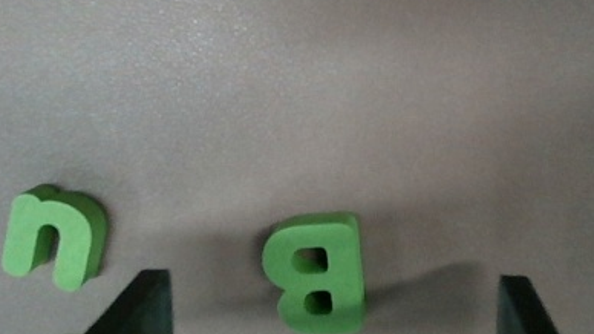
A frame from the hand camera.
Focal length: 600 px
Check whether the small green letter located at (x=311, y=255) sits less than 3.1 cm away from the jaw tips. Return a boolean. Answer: true
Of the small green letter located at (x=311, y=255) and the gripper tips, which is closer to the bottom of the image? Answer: the gripper tips
